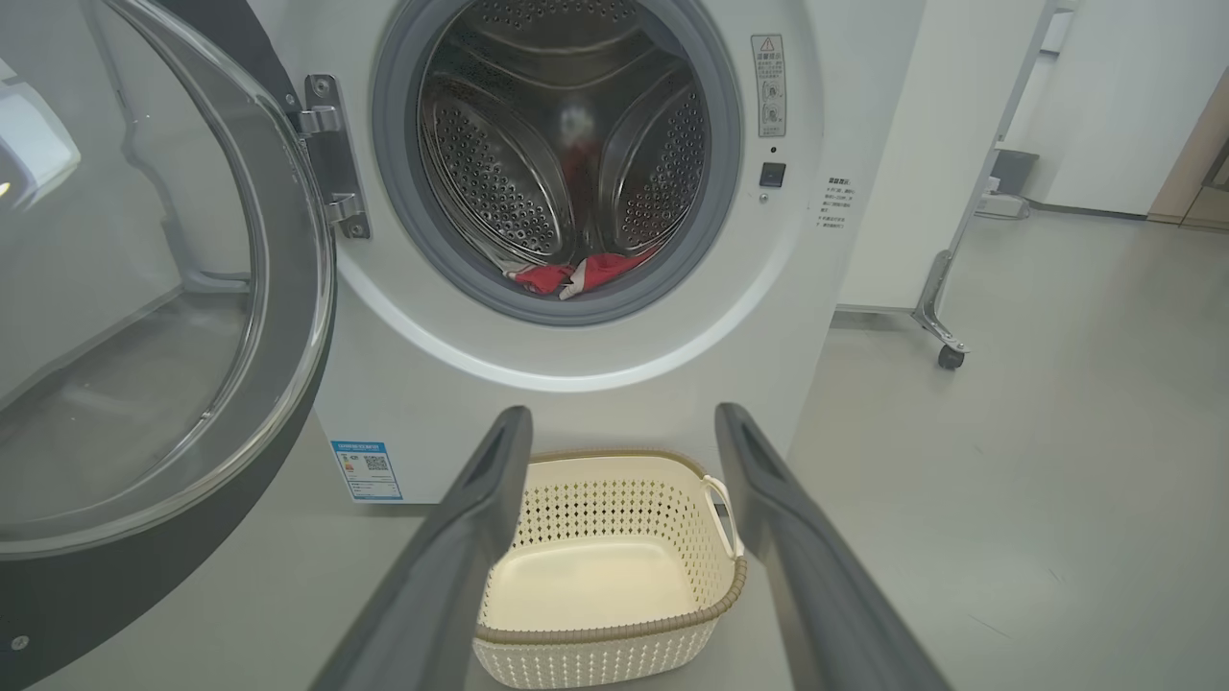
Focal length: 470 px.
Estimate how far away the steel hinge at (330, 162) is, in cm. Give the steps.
Physical size ≈ 14.1 cm
Edge pixels: (311, 74), (347, 237)
Size in the image = √((347 − 311)² + (237 − 74)²) = 167 px
Depth = focal length × physical size ÷ size in the image = 470 × 14.1 ÷ 167 = 39.7 cm
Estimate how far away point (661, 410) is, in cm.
58.0
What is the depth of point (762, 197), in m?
0.442
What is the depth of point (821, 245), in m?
0.467
